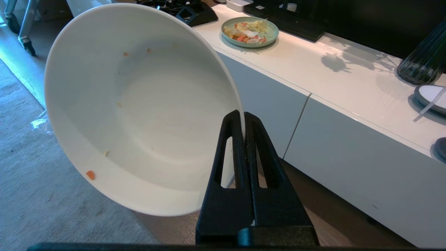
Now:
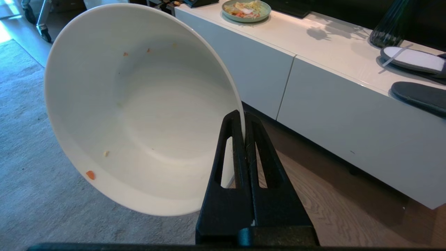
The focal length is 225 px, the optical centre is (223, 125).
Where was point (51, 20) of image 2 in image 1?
[35, 30]
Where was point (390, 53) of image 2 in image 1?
[428, 96]
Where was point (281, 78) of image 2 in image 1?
[291, 117]
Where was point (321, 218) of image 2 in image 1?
out of view
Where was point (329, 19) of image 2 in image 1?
[346, 43]
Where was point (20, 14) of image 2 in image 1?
[4, 23]
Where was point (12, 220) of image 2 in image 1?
out of view
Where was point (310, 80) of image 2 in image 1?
[328, 124]
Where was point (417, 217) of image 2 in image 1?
out of view
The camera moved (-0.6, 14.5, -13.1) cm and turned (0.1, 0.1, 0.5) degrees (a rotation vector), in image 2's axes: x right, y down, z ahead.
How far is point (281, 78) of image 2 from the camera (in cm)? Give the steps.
Same point in image 1: (291, 117)
Lens distortion: small
Without the rotation = (291, 117) rotated by (-0.1, -0.1, -0.5) degrees = (290, 117)
Shift in y = 117 − 78 = 39 px
Pixels from centre = 117 − 125 = -8 px
Depth = (focal length × move down − pixels from centre × move ahead) ÷ shift = (225 × 14.5 − (-8) × (-13.1)) ÷ 39 = (3262.5 − 104.8) ÷ 39 = 3157.7 ÷ 39 = 81.0 cm
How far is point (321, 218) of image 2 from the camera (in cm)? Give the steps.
Same point in image 1: out of view, so can't triangulate
Depth by eye ≈ 79.6 cm
